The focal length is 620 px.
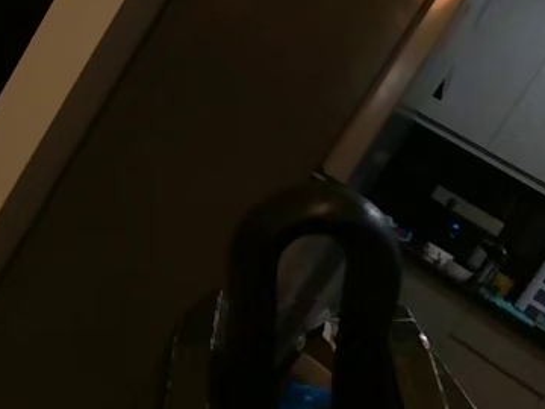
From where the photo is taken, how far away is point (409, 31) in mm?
1168

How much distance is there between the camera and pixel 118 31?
47.38 inches

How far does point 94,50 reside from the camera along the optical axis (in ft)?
3.850

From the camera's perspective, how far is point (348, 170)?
117.0 cm

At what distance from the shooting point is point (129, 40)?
1248 millimetres

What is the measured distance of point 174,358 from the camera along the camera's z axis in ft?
0.264

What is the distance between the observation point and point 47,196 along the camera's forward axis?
1301 mm
